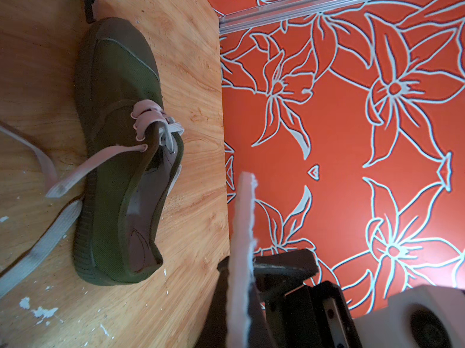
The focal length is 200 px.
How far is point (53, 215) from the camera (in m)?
0.18
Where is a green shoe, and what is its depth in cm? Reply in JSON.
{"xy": [118, 257], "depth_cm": 17.0}
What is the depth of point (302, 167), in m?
0.60
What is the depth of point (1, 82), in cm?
14.9
